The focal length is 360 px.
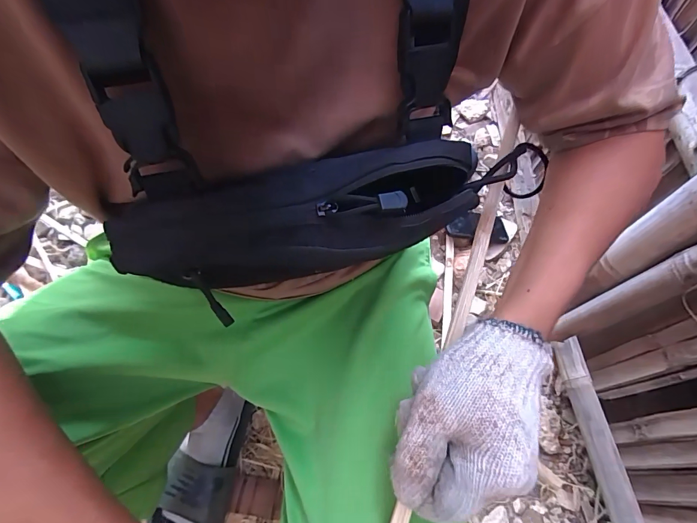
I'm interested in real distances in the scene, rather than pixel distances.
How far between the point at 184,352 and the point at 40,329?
121 mm

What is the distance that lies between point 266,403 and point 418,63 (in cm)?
33.8

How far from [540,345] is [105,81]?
11.41 inches

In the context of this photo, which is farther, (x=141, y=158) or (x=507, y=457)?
(x=507, y=457)

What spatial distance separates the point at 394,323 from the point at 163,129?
277 mm

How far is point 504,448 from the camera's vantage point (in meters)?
0.220

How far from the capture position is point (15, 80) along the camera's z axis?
0.181 m

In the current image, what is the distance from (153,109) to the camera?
0.184 metres

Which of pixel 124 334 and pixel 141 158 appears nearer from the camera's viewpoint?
pixel 141 158

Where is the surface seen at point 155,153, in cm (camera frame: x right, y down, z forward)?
(-10.3, -5.8, 19.4)

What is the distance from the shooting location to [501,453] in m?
0.219

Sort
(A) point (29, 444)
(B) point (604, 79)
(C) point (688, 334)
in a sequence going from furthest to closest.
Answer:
(C) point (688, 334) > (B) point (604, 79) > (A) point (29, 444)

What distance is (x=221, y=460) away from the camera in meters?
0.575

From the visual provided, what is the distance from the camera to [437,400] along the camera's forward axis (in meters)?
0.239

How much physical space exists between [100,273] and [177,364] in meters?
0.135

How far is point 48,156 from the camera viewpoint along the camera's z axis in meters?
0.216

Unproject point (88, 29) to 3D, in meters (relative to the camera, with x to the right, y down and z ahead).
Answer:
(-0.116, -0.104, 0.163)

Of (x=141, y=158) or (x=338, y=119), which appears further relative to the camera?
(x=338, y=119)

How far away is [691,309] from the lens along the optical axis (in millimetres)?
515

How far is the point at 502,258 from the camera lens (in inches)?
35.54

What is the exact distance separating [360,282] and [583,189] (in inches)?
9.03

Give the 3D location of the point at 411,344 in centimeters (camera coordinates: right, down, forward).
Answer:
(6.5, 8.6, 37.6)

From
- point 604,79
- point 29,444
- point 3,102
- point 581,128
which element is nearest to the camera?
point 3,102
